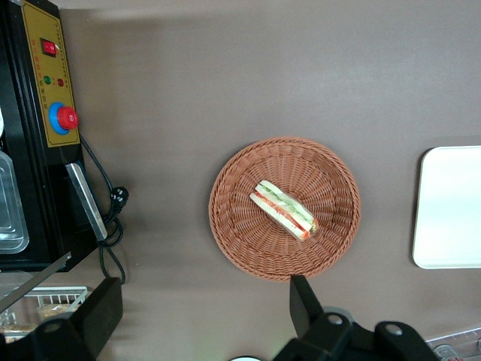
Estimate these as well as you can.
Give your best guess for how wide the sandwich is. Measure in cm. Answer: around 4.9 cm
What distance is the tray from the camera at? Measure in cm. Answer: around 60.7 cm
Along the viewing direction, how far away is the basket? Measure in cm. Answer: around 62.2 cm
